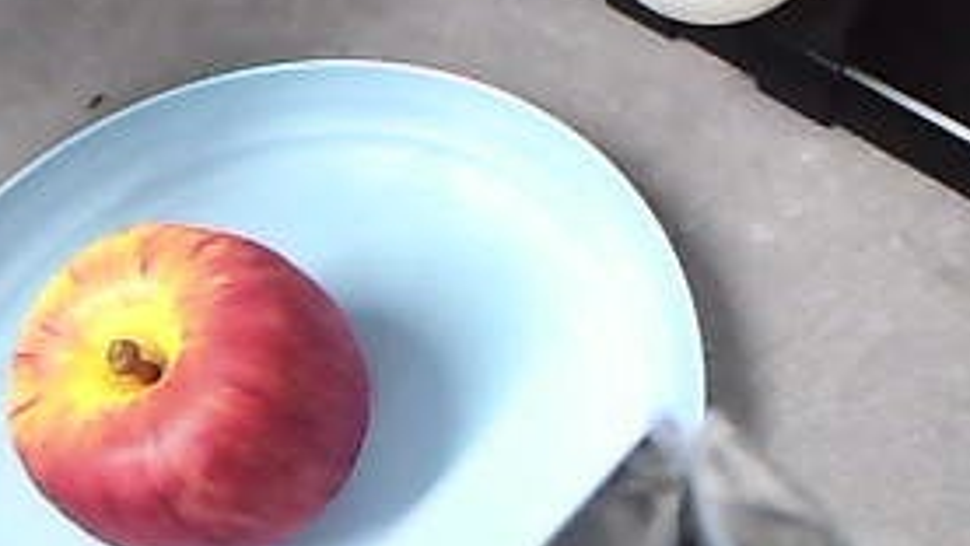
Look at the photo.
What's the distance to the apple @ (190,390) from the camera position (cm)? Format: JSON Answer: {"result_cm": 31.9}
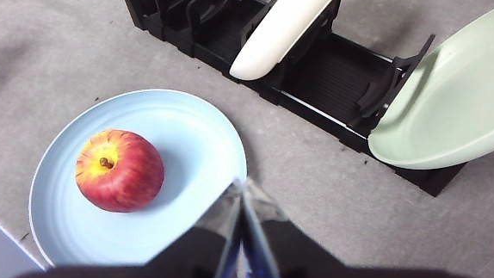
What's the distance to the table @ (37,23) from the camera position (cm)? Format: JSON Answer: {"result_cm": 51.7}
